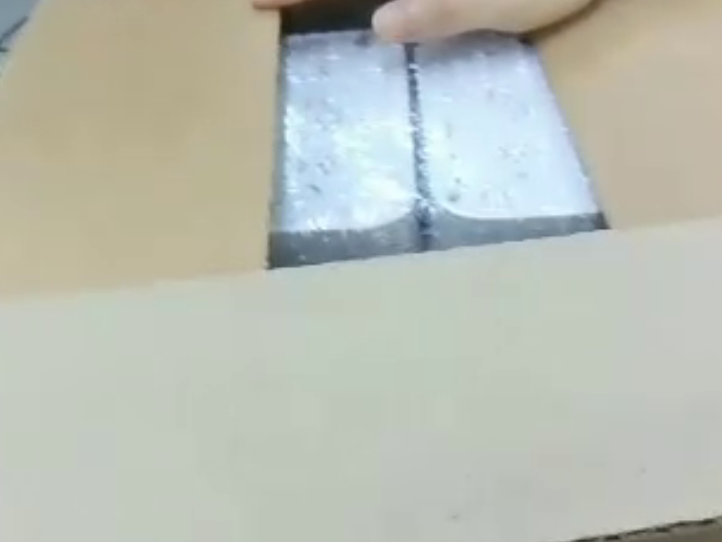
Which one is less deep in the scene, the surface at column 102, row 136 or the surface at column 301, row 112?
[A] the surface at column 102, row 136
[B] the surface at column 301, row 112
A
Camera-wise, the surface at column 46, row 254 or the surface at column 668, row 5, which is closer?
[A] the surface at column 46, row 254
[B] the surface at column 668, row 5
A
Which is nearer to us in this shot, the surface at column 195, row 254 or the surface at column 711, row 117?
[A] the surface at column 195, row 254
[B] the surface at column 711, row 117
A
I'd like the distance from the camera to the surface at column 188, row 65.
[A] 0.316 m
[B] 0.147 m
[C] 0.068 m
A
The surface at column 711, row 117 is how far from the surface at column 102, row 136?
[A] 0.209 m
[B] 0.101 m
A
